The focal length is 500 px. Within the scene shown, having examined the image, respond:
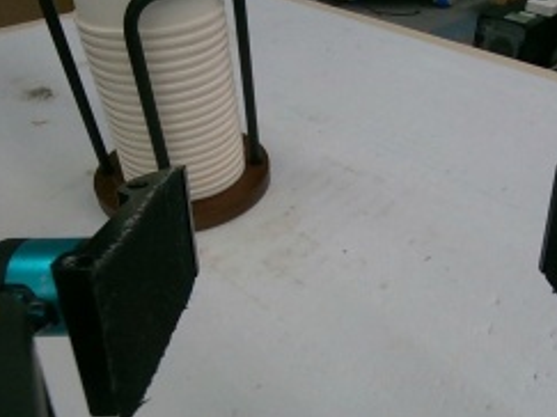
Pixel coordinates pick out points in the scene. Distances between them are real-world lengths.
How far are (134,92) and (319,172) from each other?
129mm

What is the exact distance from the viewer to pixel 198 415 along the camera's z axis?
7.77 inches

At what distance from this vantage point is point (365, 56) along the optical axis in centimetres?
48.8

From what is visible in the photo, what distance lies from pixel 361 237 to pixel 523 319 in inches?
3.72

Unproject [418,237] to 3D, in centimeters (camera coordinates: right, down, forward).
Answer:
(7.9, 1.6, 27.3)

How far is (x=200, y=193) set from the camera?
0.291 m

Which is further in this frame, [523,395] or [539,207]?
[539,207]

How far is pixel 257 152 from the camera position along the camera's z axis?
0.321 m

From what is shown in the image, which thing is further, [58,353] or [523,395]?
[58,353]

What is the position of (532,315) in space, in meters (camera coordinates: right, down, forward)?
(0.121, 0.051, 0.225)

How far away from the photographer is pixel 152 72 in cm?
24.3

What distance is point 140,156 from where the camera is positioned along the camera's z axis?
27.7 centimetres

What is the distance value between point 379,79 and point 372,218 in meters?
0.202

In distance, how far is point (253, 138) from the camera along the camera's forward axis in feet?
1.035

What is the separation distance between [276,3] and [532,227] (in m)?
0.470

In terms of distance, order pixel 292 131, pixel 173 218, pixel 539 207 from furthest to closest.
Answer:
pixel 292 131, pixel 539 207, pixel 173 218

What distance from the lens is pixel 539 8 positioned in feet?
4.964

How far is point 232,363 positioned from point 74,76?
0.587 feet

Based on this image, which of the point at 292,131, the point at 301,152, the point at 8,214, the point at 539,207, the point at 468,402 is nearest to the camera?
the point at 468,402

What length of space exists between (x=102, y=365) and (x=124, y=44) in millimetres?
192

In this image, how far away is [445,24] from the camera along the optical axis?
253.8cm

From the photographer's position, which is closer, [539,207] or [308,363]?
[308,363]

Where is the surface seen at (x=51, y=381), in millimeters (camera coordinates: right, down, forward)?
(-93, 72, 215)
